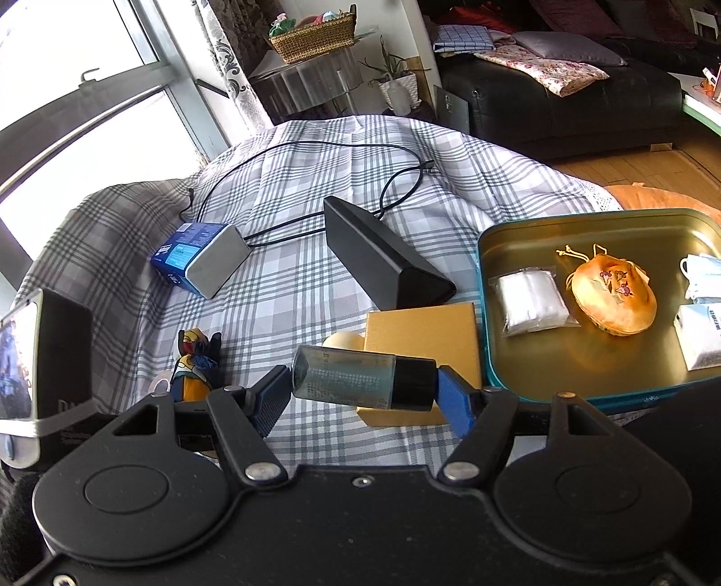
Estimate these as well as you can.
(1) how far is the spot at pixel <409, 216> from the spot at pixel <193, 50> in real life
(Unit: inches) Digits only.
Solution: 49.9
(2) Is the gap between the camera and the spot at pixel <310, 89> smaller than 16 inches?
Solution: no
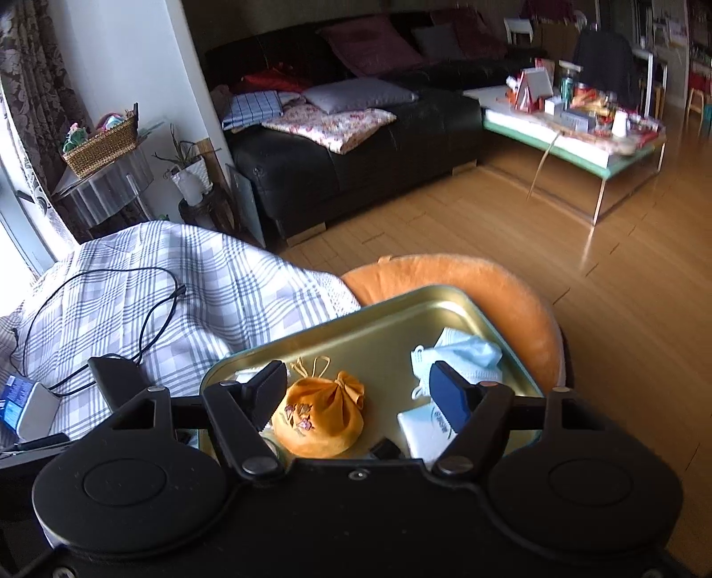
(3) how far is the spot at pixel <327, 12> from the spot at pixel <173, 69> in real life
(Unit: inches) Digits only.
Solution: 66.6
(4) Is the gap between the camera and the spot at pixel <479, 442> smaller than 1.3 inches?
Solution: no
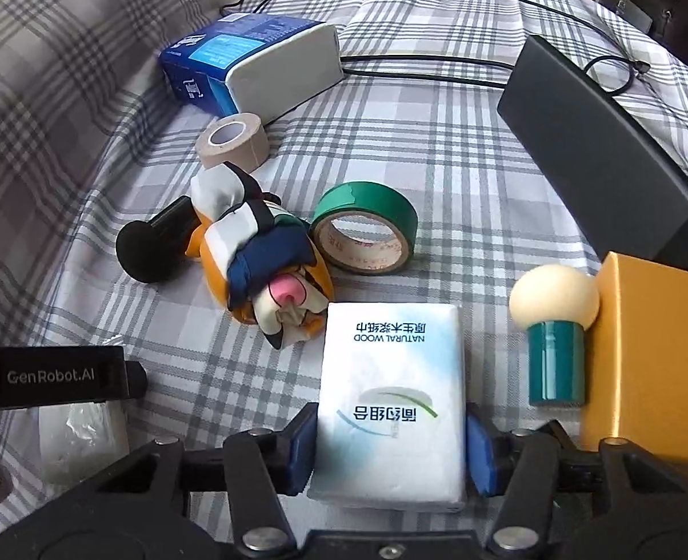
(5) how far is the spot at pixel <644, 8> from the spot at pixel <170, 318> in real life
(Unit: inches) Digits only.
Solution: 42.8
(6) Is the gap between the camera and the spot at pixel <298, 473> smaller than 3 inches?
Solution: no
